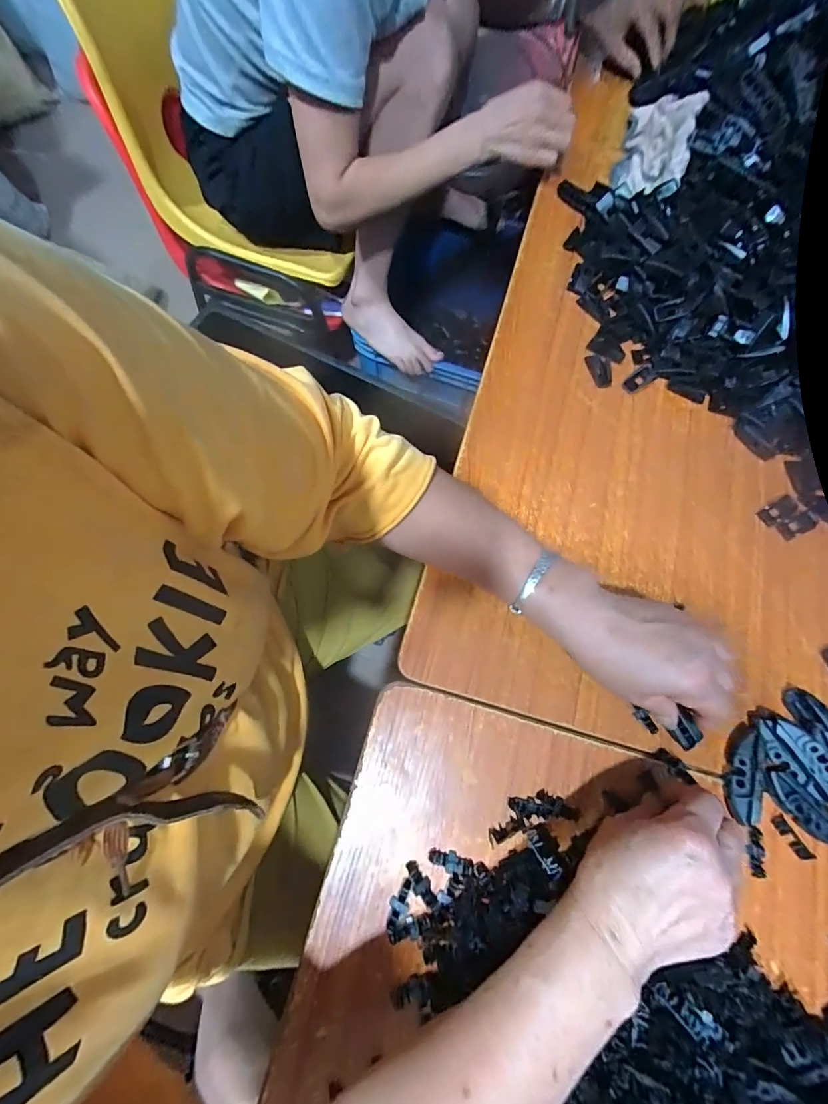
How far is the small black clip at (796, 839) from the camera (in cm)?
34.1
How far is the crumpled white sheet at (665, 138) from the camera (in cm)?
53.9
